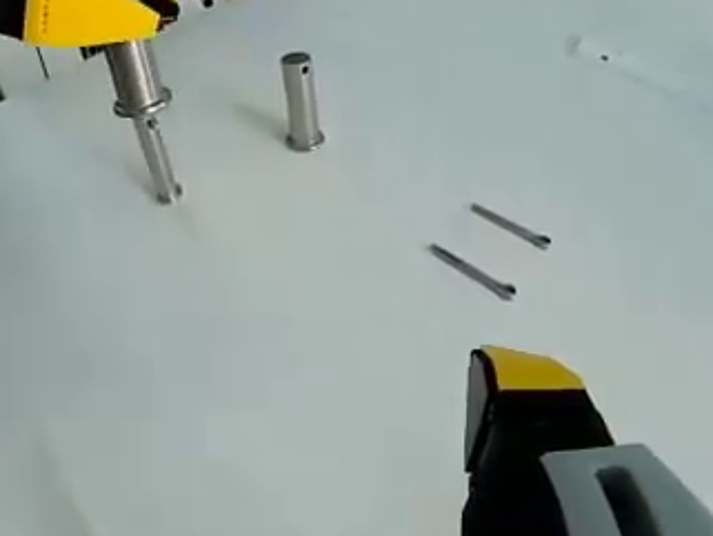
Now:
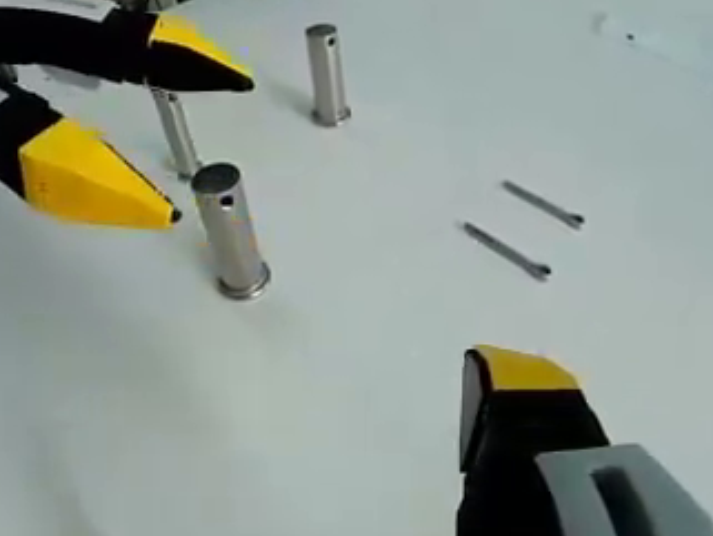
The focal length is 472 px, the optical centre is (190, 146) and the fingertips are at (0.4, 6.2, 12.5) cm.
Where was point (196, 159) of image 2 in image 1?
[174, 182]
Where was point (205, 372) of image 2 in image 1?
[190, 381]
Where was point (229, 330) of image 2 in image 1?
[212, 343]
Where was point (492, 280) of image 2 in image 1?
[460, 301]
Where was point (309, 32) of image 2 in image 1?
[285, 60]
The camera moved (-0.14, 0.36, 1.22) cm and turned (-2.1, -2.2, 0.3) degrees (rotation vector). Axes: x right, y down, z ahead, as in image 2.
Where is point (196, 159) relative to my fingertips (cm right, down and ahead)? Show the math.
Match in image 1: (174, 182)
Lens distortion: small
Corrected for the turn = (174, 182) rotated by (2.1, 2.2, -0.3) degrees = (192, 165)
Shift in y = 165 - 159 = 6 px, too small to triangulate
Depth by eye ≈ 28.8 cm
Right of the camera = (x - centre x) × depth / focal length = (196 - 190) × 28.8 / 472 = 0.4 cm
Down from the camera = (y - centre y) × depth / focal length = (159 - 146) × 28.8 / 472 = 0.8 cm
From the fingertips = (right, down, depth) - fingertips = (0.4, 0.8, 28.8) - (0.4, 6.2, 12.5) = (0.0, -5.4, 16.3) cm
Would closing now pinch that exact spot? no
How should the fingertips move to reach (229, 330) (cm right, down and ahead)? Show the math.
Match in image 1: (212, 343)
Lens distortion: small
Corrected for the turn = (212, 343) rotated by (2.1, 2.2, -0.3) degrees = (231, 323)
Shift in y = 323 - 330 = -7 px, too small to triangulate
Depth by eye ≈ 19.5 cm
Right of the camera ≈ 1.7 cm
Down from the camera ≈ 8.1 cm
From the fingertips = (right, down, depth) - fingertips = (1.7, 8.1, 19.5) - (0.4, 6.2, 12.5) = (1.3, 1.9, 7.0) cm
Would closing now pinch that exact spot? no
